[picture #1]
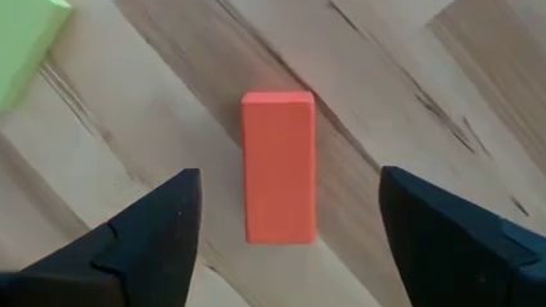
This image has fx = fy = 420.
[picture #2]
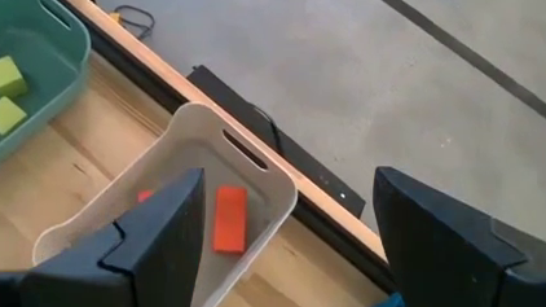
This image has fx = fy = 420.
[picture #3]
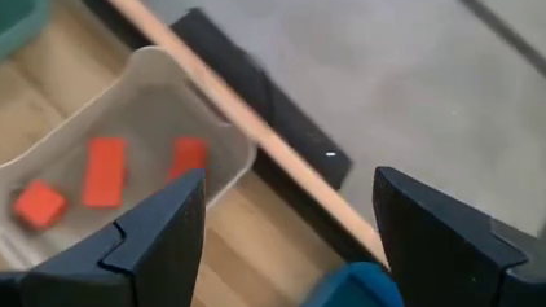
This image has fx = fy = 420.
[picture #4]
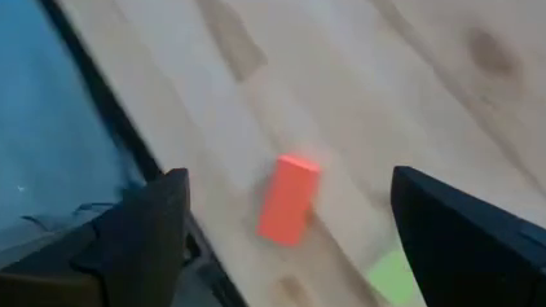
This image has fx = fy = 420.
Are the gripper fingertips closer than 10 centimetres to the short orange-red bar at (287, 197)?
No.
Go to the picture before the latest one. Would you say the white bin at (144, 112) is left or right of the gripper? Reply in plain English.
Pretty sure it's left.
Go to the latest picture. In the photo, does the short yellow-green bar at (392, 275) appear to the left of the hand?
No.
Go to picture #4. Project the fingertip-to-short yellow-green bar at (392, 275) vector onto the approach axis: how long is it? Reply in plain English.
Close to 12.5 centimetres.
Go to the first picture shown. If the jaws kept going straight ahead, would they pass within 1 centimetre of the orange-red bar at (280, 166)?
No.
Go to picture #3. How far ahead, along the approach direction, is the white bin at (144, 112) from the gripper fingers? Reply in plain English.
The white bin at (144, 112) is 30.3 centimetres ahead.
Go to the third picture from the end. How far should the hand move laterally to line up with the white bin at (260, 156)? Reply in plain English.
Looks like 0.6 centimetres left.
